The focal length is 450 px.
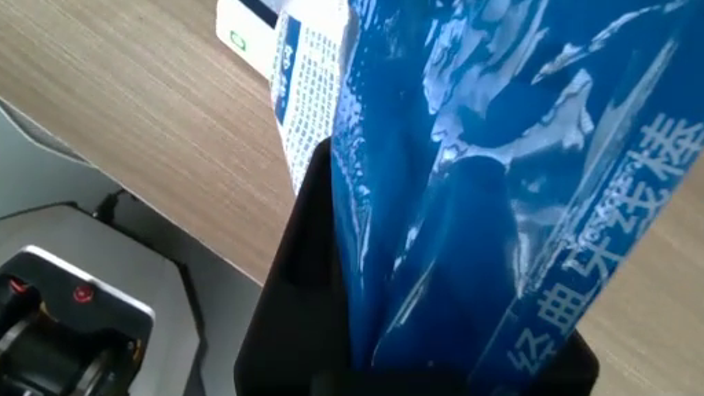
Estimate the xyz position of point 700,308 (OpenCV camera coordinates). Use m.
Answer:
(0.340, 0.108, 0.444)

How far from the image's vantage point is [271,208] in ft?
1.186

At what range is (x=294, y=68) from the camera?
0.116 metres

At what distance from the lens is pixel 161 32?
0.364 m

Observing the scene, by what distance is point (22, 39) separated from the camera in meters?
0.338

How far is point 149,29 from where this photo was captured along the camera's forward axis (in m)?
0.362

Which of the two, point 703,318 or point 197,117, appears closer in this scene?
point 197,117

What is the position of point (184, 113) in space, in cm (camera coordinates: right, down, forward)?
(-13.7, -6.9, 35.8)

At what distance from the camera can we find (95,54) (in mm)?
349

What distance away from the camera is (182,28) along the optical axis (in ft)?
1.211

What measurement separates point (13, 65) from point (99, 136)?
88 mm

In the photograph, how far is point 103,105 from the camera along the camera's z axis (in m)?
0.344

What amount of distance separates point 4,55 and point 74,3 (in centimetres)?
6.8

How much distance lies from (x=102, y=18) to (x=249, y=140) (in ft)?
0.521

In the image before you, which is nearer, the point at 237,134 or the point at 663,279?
the point at 237,134

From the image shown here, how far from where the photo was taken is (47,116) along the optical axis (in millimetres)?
333

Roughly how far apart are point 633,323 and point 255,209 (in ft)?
1.190

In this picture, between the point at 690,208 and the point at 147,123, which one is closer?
the point at 147,123

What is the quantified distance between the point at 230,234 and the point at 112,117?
0.433 feet

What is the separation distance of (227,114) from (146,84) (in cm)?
6.9

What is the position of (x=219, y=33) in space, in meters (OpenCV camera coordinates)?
(-0.111, -0.138, 0.363)
